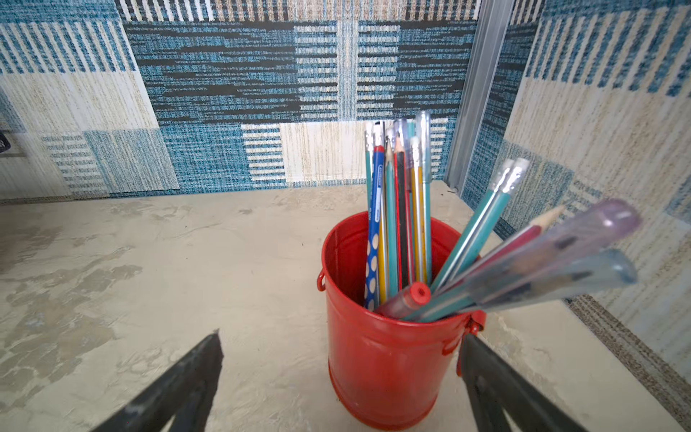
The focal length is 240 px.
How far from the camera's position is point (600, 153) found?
255 millimetres

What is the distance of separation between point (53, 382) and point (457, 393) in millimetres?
328

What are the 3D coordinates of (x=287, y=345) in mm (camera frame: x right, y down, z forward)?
(-49, 112, 222)

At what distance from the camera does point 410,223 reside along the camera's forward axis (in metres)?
0.167

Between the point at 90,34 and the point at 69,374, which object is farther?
the point at 90,34

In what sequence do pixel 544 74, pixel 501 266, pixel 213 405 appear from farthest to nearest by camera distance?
pixel 544 74 > pixel 213 405 > pixel 501 266

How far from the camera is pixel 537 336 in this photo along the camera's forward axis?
0.748ft

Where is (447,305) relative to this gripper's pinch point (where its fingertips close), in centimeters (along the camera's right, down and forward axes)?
(4.3, -1.6, 0.4)

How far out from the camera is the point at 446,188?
0.460 metres

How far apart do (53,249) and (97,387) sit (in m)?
0.252

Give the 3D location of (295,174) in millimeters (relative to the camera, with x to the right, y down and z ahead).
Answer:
(-96, -78, 506)

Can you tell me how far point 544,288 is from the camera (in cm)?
7.7

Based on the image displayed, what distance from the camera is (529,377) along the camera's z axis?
0.202 m

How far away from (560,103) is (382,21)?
275mm

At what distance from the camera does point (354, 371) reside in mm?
151

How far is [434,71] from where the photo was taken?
0.429 metres

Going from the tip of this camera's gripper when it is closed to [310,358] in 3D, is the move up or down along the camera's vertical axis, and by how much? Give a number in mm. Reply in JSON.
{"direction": "down", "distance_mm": 67}

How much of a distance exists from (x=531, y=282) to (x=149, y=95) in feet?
1.807

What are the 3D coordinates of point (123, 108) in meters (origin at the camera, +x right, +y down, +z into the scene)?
(-0.373, -0.169, 0.416)

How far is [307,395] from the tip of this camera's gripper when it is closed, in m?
0.130

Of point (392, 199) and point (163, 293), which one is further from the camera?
point (163, 293)

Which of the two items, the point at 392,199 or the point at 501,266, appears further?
the point at 392,199

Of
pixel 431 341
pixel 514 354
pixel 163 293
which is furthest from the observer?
pixel 163 293

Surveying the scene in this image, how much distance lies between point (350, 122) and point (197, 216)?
12.22 inches

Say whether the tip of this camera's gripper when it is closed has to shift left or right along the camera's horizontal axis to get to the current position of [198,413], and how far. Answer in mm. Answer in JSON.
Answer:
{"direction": "left", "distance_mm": 49}

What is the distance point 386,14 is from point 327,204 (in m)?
0.298

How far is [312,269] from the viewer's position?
11.81 inches
